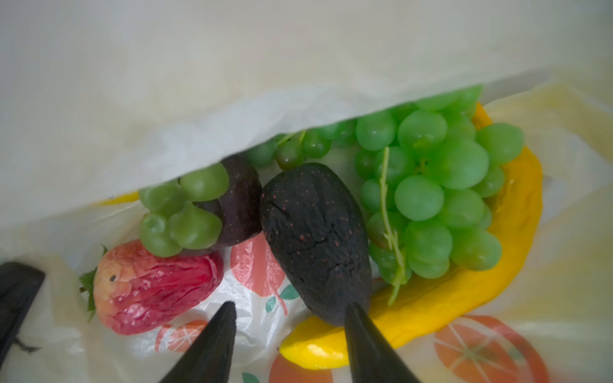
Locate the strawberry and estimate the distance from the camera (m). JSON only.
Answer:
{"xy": [149, 291], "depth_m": 0.118}

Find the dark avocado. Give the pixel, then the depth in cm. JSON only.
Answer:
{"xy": [315, 242], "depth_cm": 10.0}

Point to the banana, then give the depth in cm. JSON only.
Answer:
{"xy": [465, 298], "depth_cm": 11.3}

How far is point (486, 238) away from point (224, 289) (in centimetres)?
15.2

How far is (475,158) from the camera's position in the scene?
8.1 centimetres

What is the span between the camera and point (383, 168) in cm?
9.9

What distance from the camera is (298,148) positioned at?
12.7 centimetres

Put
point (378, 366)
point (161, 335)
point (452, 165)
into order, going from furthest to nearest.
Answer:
point (161, 335) → point (452, 165) → point (378, 366)

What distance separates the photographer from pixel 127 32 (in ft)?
0.480

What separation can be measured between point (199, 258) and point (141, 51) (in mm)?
137

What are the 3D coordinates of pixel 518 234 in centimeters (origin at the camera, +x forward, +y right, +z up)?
(11.5, 12.1, -2.1)

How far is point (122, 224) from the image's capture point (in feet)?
0.461

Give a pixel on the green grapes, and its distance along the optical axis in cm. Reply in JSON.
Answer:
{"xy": [435, 188], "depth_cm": 8.9}

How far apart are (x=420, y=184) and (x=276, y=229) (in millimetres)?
66

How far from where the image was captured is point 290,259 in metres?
0.103

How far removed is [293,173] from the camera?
0.107 metres

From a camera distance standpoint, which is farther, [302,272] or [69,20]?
[69,20]

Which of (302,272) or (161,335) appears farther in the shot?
(161,335)

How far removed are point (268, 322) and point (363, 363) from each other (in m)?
0.094

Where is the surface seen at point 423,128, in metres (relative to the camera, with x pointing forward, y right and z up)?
(0.088, 0.053, 0.024)

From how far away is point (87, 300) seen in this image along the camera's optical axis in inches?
4.71
